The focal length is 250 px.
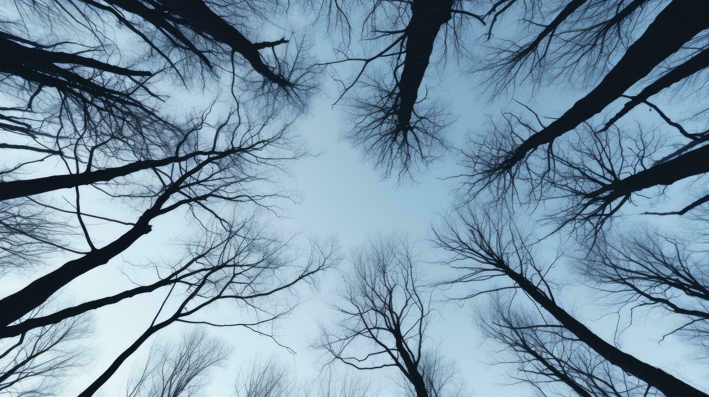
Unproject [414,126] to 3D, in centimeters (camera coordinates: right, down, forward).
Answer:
(157, -190, 658)

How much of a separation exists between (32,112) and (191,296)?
15.8 feet

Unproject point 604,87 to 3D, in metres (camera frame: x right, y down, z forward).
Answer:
(3.85, -1.72, 3.84)

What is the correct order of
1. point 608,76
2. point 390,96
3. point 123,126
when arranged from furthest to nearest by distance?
1. point 390,96
2. point 123,126
3. point 608,76

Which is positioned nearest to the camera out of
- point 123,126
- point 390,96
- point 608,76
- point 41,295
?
point 41,295

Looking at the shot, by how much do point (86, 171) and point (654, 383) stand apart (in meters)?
9.58

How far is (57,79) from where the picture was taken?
3.30 metres

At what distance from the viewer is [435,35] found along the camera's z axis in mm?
4211

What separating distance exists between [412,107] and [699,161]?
15.4 feet

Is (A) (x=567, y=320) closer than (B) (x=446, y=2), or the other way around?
(B) (x=446, y=2)

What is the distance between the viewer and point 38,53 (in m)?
3.13

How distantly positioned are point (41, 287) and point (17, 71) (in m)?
2.72

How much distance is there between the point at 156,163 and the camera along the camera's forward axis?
14.8 ft

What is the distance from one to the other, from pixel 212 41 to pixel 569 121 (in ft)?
23.1

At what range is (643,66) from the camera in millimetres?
3535

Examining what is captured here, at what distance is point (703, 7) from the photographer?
9.93 ft

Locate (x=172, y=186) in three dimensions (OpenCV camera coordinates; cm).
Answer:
(-355, -23, 486)

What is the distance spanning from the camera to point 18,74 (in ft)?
10.1

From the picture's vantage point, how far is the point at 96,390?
353cm

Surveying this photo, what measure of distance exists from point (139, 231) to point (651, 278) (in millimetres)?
11887

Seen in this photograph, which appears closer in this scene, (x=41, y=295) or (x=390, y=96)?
(x=41, y=295)

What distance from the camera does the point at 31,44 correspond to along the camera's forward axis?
13.1 ft
